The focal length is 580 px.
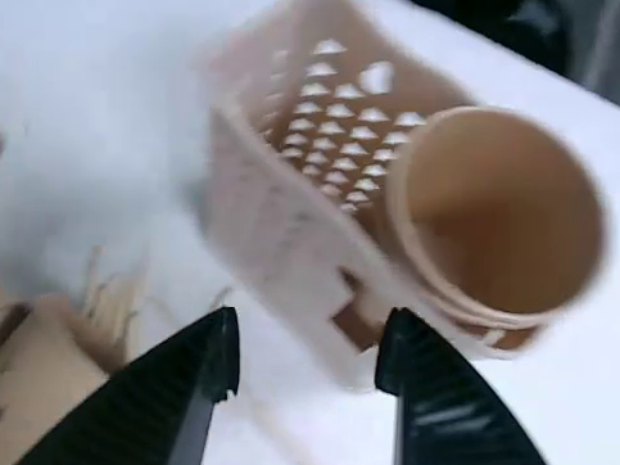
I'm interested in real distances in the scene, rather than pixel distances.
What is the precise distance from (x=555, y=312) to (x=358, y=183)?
0.132 metres

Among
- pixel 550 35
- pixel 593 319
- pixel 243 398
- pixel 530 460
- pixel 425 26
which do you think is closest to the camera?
pixel 530 460

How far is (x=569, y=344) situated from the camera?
361mm

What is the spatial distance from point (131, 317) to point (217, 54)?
0.565 feet

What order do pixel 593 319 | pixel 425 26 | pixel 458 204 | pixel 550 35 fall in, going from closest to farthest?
pixel 458 204 → pixel 593 319 → pixel 425 26 → pixel 550 35

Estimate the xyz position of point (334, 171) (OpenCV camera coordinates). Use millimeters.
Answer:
(13, -32, 310)

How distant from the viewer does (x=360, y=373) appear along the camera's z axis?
306 millimetres

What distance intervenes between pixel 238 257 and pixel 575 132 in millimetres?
261

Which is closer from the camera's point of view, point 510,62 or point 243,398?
point 243,398

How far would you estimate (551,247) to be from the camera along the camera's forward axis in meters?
0.228

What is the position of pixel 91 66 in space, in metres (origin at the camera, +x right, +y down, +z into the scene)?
(-0.142, -0.108, 0.376)

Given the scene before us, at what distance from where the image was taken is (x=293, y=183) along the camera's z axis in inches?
7.84

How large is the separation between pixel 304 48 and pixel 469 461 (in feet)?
0.647

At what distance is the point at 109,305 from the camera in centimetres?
32.0

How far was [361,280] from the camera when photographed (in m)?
0.217

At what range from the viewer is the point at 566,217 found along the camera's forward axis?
0.223m

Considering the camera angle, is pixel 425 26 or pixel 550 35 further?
pixel 550 35

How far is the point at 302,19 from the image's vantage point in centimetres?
23.4

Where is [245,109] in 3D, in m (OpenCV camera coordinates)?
(-0.028, -0.053, 0.254)

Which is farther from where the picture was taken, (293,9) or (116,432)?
(293,9)

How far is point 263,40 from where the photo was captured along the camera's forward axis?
224 mm

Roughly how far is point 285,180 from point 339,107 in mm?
84

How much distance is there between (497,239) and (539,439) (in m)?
0.148
